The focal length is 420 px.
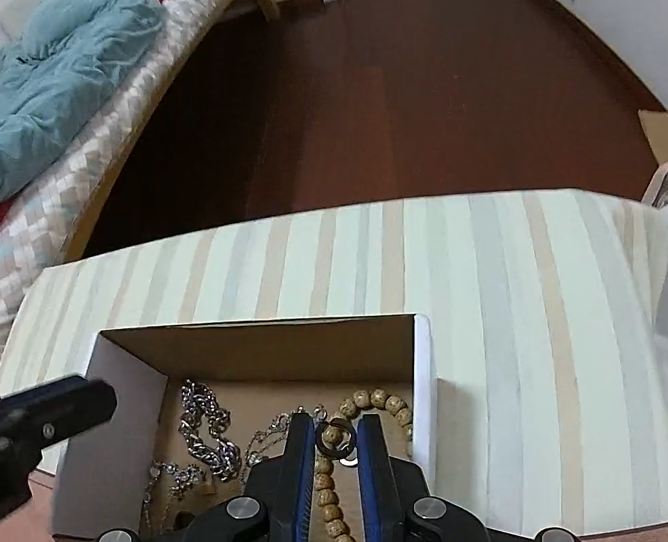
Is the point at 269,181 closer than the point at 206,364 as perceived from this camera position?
No

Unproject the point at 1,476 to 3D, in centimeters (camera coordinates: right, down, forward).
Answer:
(-9.1, 5.2, 7.6)

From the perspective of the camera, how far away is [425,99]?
1.104 metres

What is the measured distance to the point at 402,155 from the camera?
985mm

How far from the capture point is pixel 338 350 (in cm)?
19.1

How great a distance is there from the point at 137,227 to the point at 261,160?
40.8 cm

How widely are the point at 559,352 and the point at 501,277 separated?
0.190 feet

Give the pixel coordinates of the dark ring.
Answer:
(335, 439)

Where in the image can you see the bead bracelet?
[330,497]

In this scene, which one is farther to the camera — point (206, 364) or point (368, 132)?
point (368, 132)

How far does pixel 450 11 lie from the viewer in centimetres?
145.6

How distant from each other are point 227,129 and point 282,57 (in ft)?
1.594

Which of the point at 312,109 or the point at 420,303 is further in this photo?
the point at 312,109

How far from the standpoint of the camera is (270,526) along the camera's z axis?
0.206 feet

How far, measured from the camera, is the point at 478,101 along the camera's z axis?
1046mm

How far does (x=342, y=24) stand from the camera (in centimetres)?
159.7

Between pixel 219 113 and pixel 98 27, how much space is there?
0.704 metres

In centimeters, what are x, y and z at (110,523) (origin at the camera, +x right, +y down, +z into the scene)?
(-13.0, 14.1, 18.2)

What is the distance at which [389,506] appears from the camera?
69mm
